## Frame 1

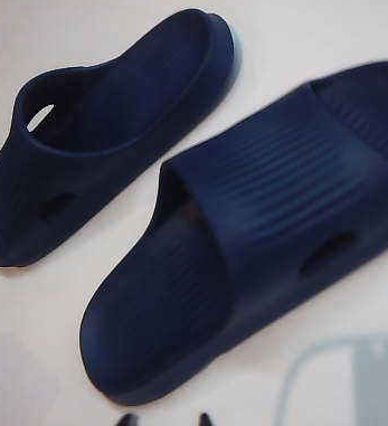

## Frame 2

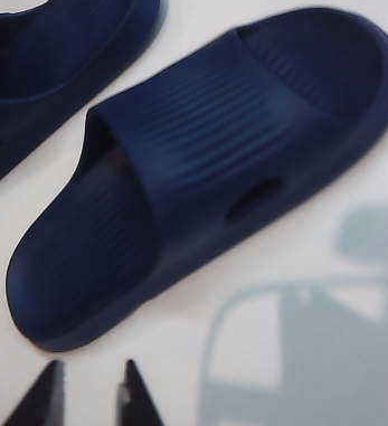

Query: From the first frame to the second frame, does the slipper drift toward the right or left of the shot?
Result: Left
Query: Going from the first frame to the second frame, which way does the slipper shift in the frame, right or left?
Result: Left
